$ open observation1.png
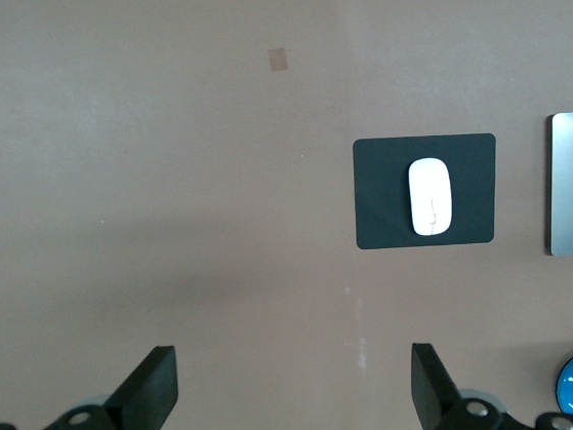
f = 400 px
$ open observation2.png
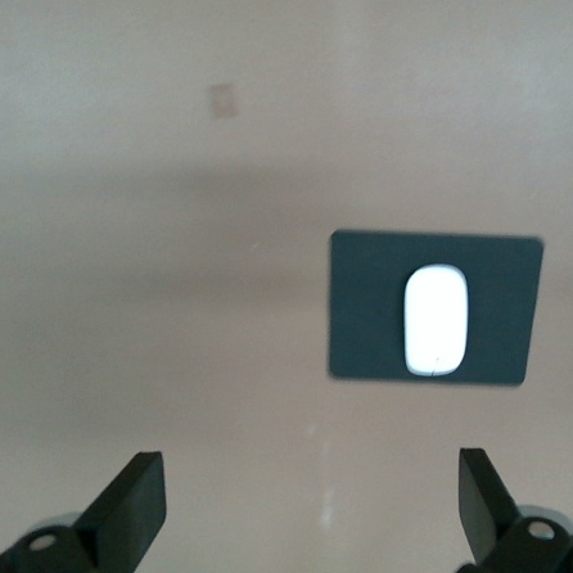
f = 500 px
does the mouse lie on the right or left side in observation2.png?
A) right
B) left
A

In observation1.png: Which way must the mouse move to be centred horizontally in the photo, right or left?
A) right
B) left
B

